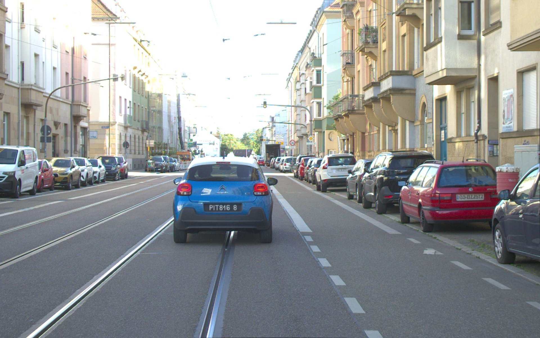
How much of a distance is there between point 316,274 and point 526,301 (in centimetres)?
290

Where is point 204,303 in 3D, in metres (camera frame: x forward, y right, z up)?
(9.95, -0.66, -1.41)

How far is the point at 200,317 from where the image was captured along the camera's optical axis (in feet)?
29.9

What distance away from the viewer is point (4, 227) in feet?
66.7

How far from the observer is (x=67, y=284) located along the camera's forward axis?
11275 millimetres

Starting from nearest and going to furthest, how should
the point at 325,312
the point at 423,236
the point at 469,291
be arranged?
the point at 325,312 → the point at 469,291 → the point at 423,236

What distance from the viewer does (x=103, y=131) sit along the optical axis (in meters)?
75.8

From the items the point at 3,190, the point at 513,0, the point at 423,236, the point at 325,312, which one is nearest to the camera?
the point at 325,312

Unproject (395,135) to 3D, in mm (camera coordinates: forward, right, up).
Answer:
(49679, 6559, 1531)

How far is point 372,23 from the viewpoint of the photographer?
61090 mm

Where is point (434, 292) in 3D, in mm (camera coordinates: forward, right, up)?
(11125, 1917, -1451)

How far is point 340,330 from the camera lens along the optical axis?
27.9ft

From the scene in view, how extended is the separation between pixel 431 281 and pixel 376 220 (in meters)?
11.1

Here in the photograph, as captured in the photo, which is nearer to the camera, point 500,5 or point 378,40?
point 500,5

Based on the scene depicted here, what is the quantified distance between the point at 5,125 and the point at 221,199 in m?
34.7

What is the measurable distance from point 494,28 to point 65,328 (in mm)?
23901

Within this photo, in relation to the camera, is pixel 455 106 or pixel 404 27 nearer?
pixel 455 106

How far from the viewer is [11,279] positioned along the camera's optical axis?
38.5 ft

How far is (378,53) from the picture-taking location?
5569cm

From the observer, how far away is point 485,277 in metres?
12.5

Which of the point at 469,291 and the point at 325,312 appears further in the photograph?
the point at 469,291

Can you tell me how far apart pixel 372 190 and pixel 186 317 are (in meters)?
19.9

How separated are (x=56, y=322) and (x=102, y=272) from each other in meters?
3.73
